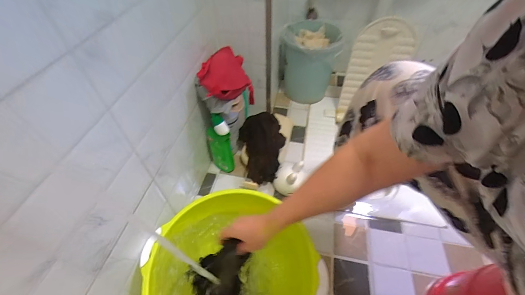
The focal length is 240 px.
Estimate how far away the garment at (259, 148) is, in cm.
82.7
